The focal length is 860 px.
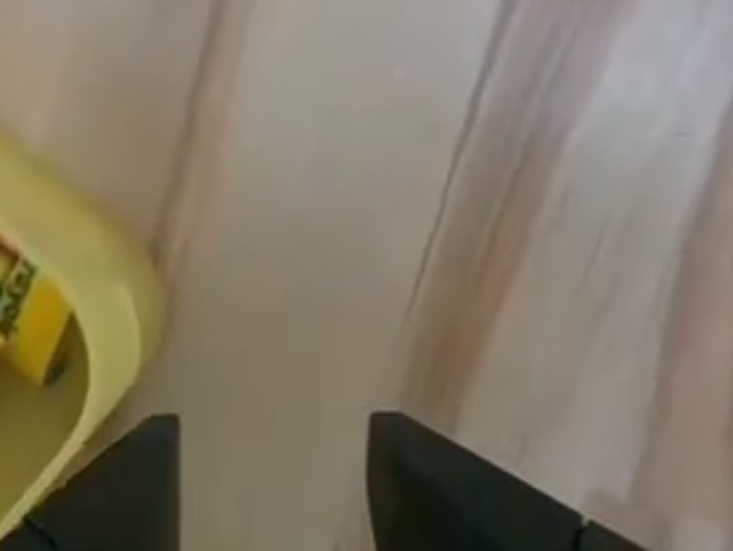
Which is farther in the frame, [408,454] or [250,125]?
[250,125]

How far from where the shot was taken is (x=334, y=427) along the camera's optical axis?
0.598 feet

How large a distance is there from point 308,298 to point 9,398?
0.070 m

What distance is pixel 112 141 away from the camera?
0.587ft

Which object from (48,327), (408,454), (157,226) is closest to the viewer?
(408,454)

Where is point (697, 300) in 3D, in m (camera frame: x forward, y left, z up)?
(0.177, -0.061, -0.005)

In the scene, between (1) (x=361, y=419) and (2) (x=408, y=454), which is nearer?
(2) (x=408, y=454)

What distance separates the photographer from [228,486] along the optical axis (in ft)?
0.607

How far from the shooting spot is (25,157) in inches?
6.91

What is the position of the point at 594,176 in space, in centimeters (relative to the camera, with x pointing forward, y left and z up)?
(17.5, -4.2, 1.9)

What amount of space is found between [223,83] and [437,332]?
0.067 m

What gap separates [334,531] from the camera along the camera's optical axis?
0.185 meters

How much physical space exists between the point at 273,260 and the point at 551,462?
6.9cm

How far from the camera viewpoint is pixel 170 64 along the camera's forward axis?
0.579 feet

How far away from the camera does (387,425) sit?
0.104 metres

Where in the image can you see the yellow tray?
(41, 231)

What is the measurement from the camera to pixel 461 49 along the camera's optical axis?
173 millimetres

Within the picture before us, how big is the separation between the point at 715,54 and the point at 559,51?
0.027m
